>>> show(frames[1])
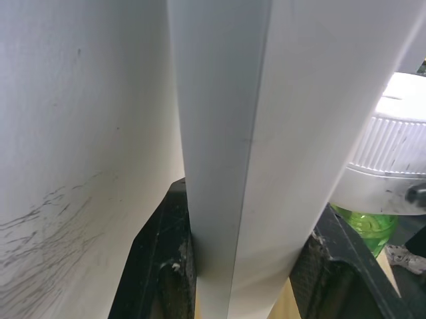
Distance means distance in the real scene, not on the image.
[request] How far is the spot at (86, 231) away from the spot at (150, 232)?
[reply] 1.8 inches.
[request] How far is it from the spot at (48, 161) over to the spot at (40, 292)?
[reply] 1.8 inches.
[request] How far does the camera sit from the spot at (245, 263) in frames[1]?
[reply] 2.5 inches.
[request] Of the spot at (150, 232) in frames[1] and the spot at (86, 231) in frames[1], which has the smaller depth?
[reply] The spot at (150, 232) in frames[1].
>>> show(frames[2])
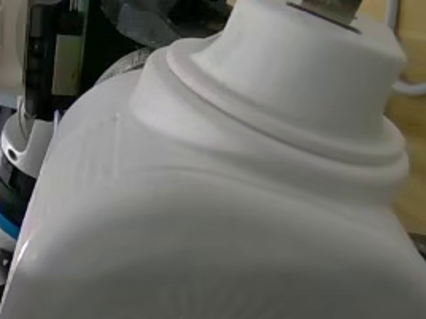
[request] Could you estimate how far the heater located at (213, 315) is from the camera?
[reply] 3.2 inches.
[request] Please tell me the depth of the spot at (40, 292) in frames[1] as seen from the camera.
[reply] 3.4 inches.
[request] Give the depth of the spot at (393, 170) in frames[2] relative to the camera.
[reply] 3.3 inches.
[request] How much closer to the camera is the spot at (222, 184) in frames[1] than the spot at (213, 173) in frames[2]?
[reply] 0.9 inches.
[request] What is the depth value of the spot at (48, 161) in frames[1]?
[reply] 2.9 inches.
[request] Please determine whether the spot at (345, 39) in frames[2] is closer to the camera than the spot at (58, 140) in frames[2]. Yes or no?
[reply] Yes.
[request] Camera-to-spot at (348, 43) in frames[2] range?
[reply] 3.0 inches.
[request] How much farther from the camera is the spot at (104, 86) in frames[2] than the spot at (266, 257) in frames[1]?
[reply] 2.2 inches.
